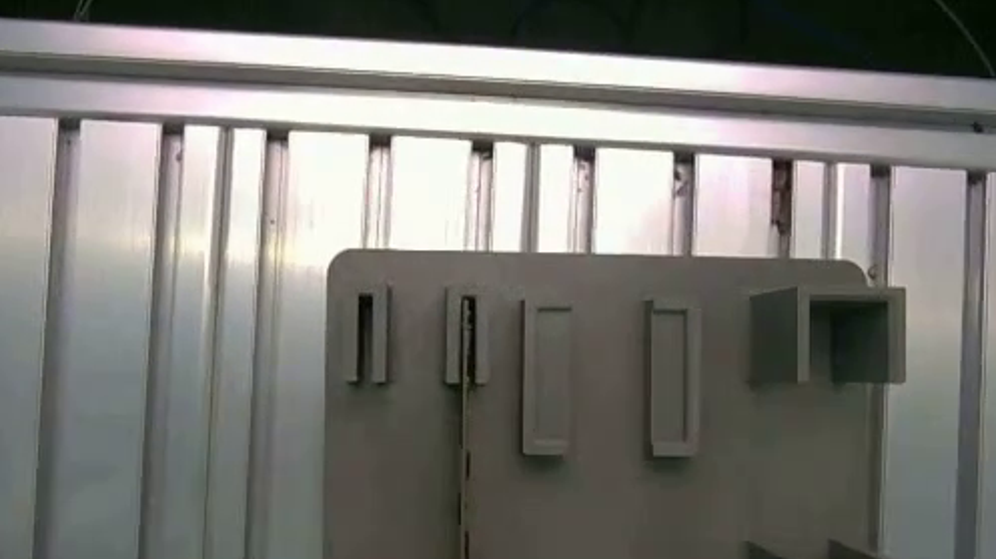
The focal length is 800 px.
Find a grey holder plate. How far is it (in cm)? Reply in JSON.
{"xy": [672, 467], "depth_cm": 29.6}
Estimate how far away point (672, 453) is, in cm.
28.6
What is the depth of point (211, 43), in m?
0.30
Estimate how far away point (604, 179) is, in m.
0.31
